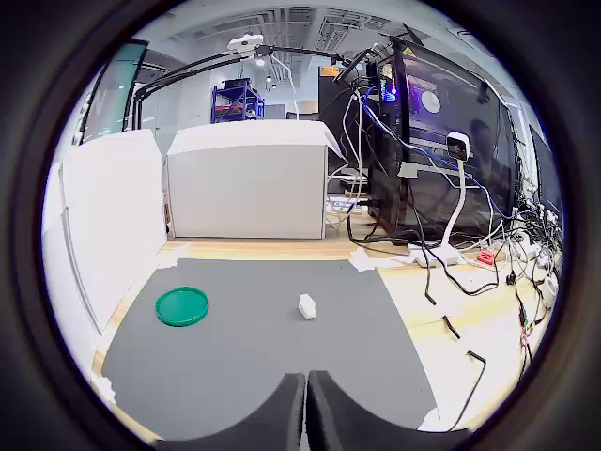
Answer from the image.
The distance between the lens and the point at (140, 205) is 16in.
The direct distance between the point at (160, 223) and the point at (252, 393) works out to 16in.
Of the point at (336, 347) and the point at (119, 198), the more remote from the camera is the point at (119, 198).
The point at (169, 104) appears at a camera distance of 121in.
